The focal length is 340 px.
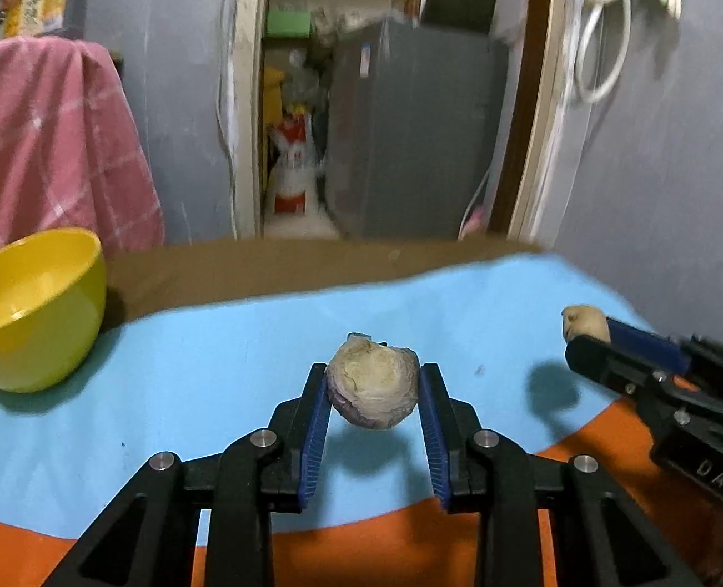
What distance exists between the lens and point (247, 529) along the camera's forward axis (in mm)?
51

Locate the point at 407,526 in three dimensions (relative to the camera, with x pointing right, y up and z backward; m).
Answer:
(0.019, -0.098, -0.117)

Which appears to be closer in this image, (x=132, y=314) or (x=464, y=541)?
(x=464, y=541)

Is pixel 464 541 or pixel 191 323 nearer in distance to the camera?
pixel 464 541

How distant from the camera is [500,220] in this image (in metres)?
0.931

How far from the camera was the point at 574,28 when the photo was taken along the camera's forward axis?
0.515 m

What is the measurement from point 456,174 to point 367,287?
3.381 feet

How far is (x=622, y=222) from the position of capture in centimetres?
64.2

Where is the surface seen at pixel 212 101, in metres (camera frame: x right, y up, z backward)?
(-0.266, 0.336, -0.489)

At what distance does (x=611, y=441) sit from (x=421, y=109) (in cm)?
104.8

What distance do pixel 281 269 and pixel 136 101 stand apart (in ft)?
1.653

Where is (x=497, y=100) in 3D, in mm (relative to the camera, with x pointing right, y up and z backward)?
(473, 674, -983)

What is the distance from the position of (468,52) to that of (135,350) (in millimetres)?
1164

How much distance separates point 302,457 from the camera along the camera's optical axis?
0.251 feet

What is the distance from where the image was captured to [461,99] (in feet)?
3.128

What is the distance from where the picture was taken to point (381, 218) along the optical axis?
1165 millimetres

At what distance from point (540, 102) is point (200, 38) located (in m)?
0.781

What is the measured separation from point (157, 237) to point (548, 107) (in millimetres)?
910

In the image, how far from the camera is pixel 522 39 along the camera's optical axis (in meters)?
0.802

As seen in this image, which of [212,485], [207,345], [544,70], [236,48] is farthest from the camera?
[544,70]

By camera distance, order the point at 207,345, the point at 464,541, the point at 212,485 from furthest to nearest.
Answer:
the point at 207,345
the point at 464,541
the point at 212,485

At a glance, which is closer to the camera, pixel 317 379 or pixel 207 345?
pixel 317 379

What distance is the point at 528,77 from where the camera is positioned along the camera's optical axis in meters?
0.683
